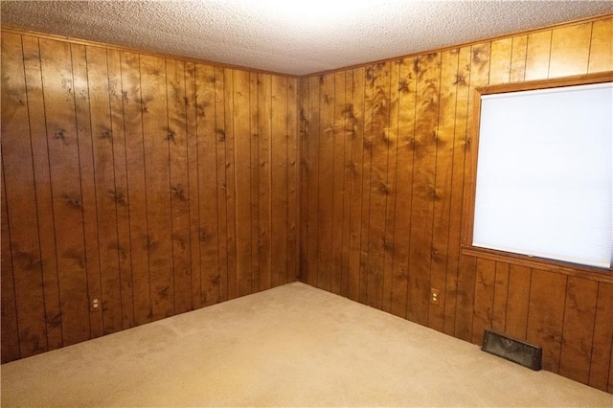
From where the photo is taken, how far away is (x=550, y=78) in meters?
2.57

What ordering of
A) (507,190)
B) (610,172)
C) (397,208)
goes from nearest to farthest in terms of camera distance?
(610,172), (507,190), (397,208)

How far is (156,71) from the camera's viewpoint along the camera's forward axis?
329 centimetres

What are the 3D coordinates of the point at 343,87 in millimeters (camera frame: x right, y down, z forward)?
(370, -1168, 3875)

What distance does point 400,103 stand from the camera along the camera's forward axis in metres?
3.42

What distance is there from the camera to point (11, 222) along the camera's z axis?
2721mm

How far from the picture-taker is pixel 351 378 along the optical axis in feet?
8.53

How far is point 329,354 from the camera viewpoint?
2912mm

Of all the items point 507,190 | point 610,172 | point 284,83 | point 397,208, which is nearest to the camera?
point 610,172

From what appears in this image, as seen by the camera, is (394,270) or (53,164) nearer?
(53,164)

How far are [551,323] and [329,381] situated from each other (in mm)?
1598

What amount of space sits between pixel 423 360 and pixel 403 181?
1479mm

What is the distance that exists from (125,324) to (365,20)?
9.98ft

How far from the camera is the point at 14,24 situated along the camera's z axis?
8.38 ft

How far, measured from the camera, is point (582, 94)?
2.44m

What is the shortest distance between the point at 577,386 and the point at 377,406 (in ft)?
4.50

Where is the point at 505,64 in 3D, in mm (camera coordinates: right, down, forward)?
(1430, -1003, 2777)

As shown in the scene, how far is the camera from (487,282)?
299cm

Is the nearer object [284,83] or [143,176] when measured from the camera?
[143,176]

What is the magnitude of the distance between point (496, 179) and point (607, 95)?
827mm

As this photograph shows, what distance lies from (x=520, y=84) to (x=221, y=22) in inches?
81.7

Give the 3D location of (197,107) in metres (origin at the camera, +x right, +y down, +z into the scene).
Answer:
(-1.00, -0.89, 3.56)

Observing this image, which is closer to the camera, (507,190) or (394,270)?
(507,190)
